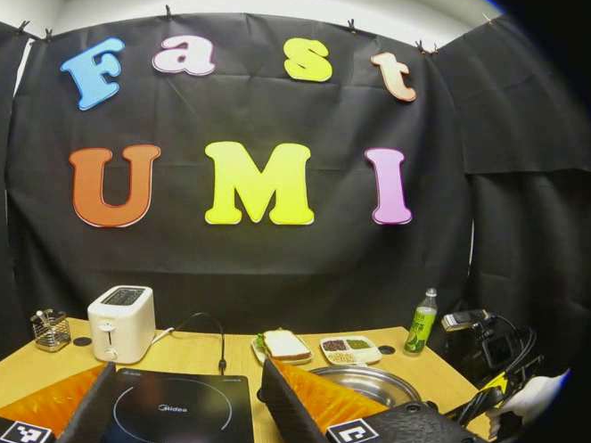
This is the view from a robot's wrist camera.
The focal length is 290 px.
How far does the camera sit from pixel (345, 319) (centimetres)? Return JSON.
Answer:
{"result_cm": 92.7}
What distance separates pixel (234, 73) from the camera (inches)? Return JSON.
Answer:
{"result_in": 34.0}
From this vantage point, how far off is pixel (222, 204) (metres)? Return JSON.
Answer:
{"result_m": 0.841}
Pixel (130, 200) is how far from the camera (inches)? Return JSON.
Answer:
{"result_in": 29.6}
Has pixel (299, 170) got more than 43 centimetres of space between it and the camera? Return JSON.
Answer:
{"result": true}
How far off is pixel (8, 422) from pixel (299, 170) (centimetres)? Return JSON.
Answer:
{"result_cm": 92.7}
